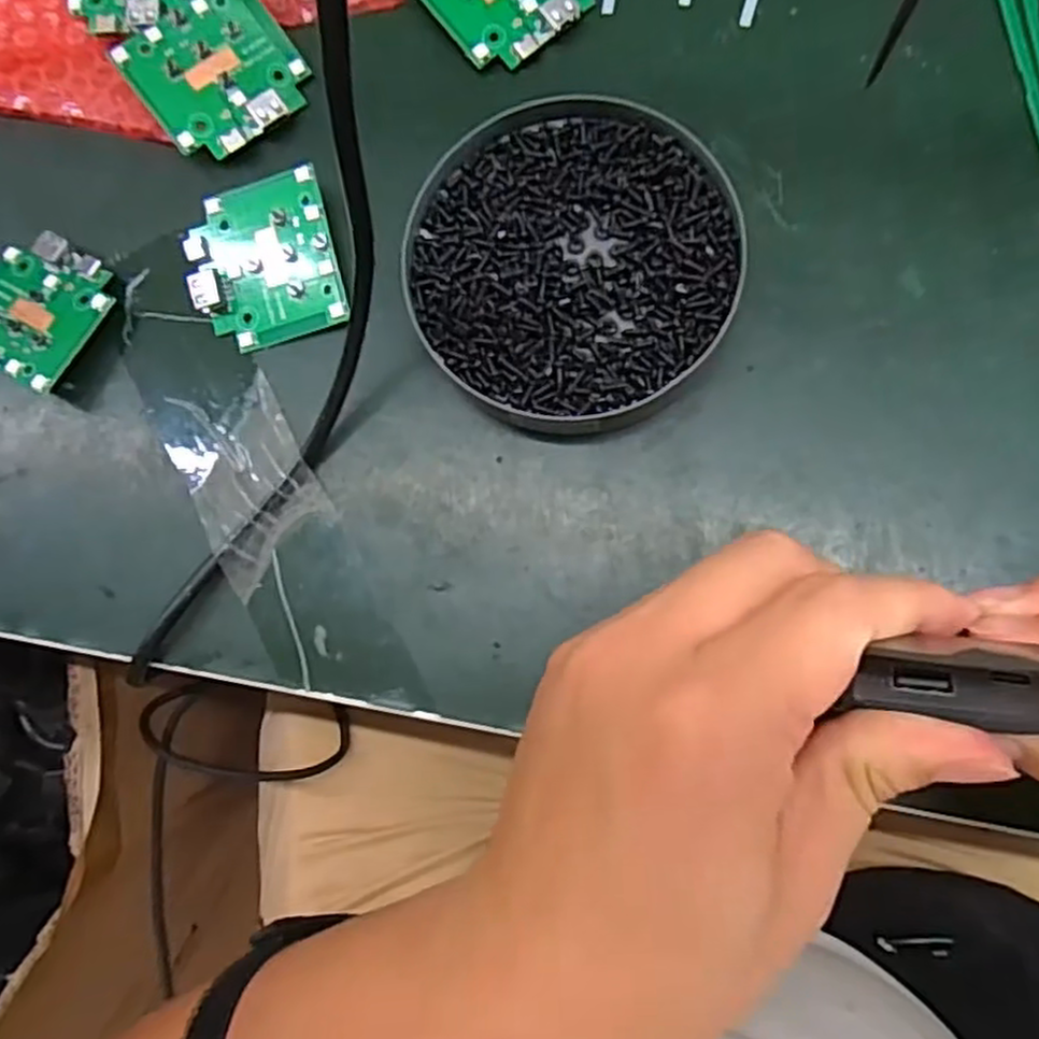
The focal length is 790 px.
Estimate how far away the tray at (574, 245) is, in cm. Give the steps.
Edge pixels: (401, 264), (746, 264)
Physical size ≈ 12.0 cm
Size in pixels = 746 - 401 = 345 px
Distance = focal length * physical size / size in pixels = 790 * 12.0 / 345 = 27.5 cm
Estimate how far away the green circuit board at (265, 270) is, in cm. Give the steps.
Edge pixels: (238, 187), (285, 343)
Physical size ≈ 6.0 cm
Size in pixels = sqrt((285 - 238)^2 + (343 - 187)^2) = 163 px
Distance = focal length * physical size / size in pixels = 790 * 6.0 / 163 = 29.1 cm
